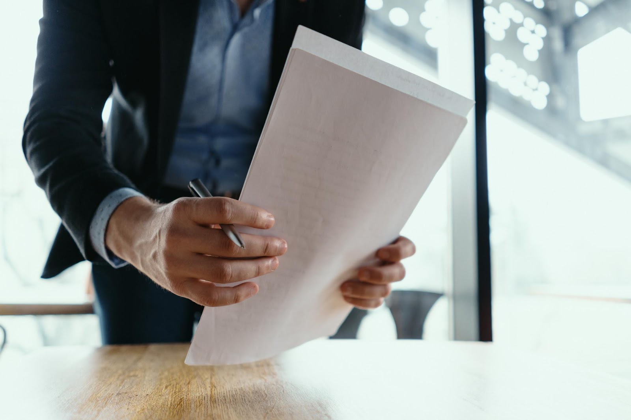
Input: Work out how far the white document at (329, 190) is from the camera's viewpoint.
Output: 45.5 centimetres
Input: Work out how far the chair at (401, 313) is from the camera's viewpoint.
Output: 143.7 centimetres
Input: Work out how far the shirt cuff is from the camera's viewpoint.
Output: 51.7 centimetres
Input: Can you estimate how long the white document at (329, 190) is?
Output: 29.5 centimetres
